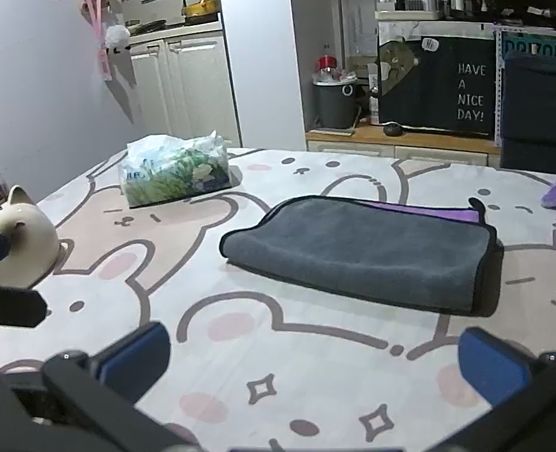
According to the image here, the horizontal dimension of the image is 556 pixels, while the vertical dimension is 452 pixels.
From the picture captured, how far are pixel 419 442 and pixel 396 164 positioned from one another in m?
0.518

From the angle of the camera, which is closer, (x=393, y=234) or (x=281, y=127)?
(x=393, y=234)

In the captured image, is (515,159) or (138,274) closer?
(138,274)

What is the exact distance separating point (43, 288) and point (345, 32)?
2405mm

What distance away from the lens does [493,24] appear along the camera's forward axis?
1745 millimetres

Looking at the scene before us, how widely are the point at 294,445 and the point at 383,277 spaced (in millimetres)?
196

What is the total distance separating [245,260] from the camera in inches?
20.20

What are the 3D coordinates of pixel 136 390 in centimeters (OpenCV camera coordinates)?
(-3.8, 4.3, 10.9)

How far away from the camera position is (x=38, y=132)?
108.7 cm

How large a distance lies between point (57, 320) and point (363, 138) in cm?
203.3

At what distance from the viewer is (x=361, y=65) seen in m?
2.487

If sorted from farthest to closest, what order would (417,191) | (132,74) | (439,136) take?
1. (439,136)
2. (132,74)
3. (417,191)

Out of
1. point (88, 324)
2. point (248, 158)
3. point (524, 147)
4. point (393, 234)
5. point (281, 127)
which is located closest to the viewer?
point (88, 324)

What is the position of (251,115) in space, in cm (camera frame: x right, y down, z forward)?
(-16.1, -64.1, 255.1)

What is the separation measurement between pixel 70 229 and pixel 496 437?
2.387ft

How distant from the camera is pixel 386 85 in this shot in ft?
7.203

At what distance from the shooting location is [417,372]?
0.354m

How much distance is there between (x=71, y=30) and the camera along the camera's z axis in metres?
1.113

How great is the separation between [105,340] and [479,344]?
1.364 ft

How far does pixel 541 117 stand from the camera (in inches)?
42.78

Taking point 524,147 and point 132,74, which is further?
point 132,74

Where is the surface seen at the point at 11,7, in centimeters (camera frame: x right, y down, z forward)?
(-71.2, -56.4, 91.9)

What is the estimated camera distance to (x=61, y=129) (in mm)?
1158
